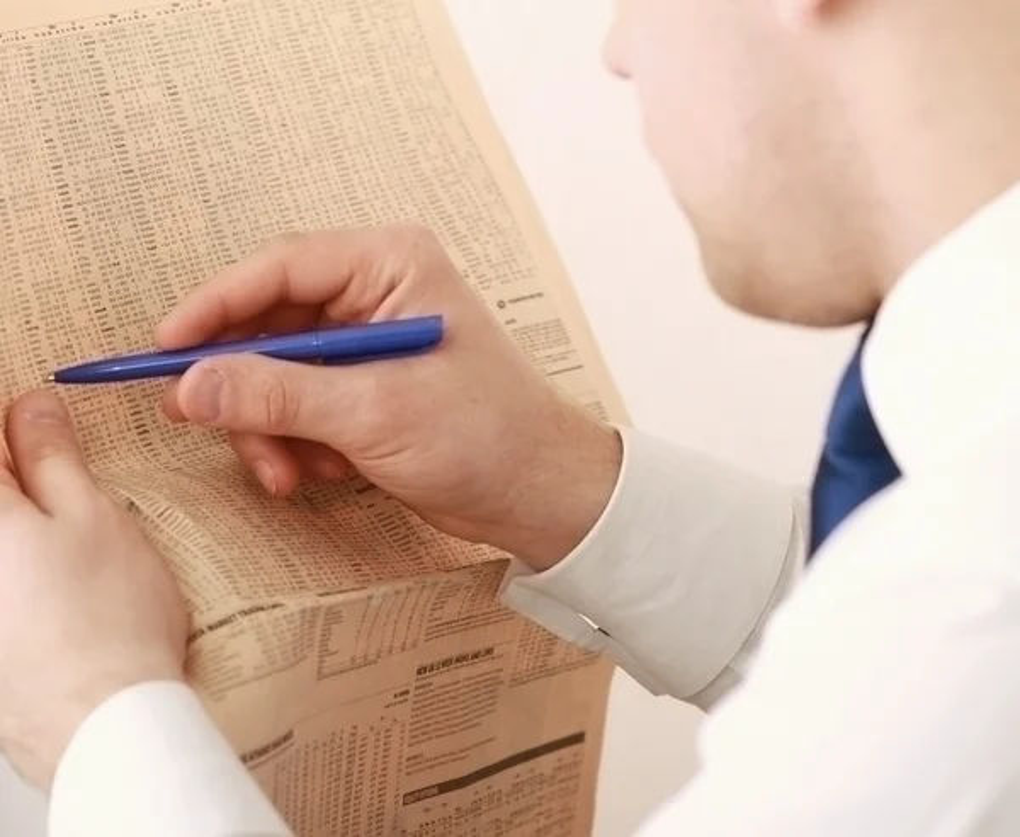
### What's the physical length of the blue pen? Round it.
13 cm.

